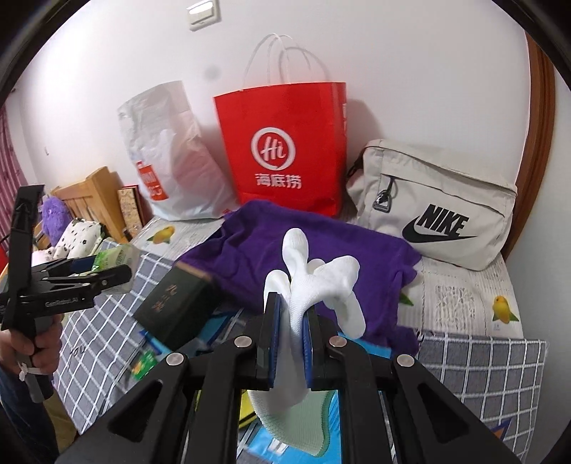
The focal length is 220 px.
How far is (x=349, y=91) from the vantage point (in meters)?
0.364

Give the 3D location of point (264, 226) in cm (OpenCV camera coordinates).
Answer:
(-5.2, -3.4, 45.2)

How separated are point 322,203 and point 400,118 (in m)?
0.258

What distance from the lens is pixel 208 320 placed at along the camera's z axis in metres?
0.302

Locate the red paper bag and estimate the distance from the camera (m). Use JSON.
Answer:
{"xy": [286, 150], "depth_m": 0.366}

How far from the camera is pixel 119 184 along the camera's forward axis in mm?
752

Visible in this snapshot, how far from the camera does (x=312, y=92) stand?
0.935 feet

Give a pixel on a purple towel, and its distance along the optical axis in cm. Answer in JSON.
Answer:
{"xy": [344, 242], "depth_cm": 38.7}

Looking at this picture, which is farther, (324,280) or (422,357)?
(422,357)

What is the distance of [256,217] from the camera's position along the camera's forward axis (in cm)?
46.2

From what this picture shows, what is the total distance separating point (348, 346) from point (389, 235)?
1.065ft

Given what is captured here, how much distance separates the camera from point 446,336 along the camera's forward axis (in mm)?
225

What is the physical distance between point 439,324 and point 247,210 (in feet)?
1.370

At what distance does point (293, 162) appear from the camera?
379 millimetres

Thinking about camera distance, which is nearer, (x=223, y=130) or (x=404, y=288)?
(x=404, y=288)

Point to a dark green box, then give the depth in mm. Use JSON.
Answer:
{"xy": [175, 307], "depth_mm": 251}

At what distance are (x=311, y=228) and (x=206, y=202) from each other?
0.241 m

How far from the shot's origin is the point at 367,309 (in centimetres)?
28.3

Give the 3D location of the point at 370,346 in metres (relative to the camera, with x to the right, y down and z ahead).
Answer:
(0.085, 0.109, 0.200)

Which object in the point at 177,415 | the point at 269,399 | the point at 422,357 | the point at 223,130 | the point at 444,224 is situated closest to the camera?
the point at 177,415
